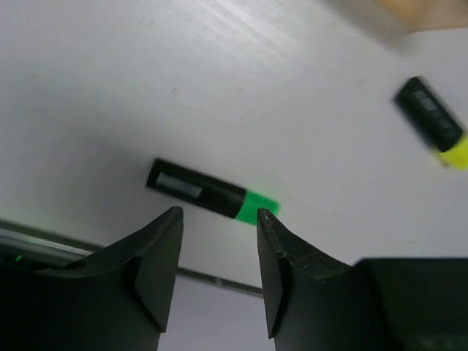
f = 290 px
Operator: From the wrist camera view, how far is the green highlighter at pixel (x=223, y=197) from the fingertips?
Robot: The fingertips are 6.8cm from the green highlighter at pixel (x=223, y=197).
